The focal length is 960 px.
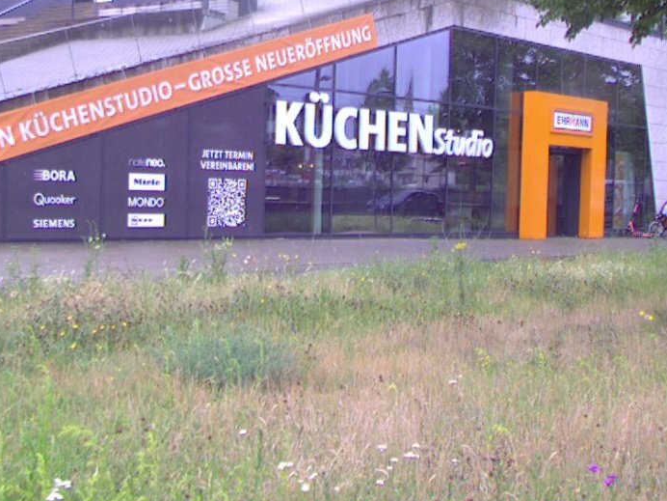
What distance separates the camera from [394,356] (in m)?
6.89

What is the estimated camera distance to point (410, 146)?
2386 centimetres

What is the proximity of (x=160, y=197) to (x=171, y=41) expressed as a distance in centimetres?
387

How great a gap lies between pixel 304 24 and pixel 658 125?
16196 mm

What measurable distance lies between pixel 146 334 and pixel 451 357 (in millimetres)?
2371

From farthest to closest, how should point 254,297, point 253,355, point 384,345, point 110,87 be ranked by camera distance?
1. point 110,87
2. point 254,297
3. point 384,345
4. point 253,355

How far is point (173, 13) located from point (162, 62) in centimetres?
377

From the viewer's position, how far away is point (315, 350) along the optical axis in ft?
24.1

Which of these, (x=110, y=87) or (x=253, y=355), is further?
(x=110, y=87)

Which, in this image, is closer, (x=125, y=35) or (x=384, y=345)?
(x=384, y=345)

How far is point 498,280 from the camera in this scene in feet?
41.4

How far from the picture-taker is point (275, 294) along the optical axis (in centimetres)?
953

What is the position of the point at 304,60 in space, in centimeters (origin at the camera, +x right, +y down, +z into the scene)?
(-70, -413, 2150)

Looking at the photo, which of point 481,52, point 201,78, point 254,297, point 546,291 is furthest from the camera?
point 481,52

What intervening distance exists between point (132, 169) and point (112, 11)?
24.5 ft

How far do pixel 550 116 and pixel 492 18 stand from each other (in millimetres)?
3419

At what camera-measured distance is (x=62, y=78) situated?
58.9 feet

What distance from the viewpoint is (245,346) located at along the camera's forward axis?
6517mm

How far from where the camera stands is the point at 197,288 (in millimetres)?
9984

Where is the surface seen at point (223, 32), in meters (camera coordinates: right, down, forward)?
(-2.50, -4.71, 21.20)

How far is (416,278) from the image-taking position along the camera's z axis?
37.1 ft

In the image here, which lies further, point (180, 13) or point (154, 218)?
point (180, 13)

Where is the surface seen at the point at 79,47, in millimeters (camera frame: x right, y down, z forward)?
(-6020, -4593, 22060)
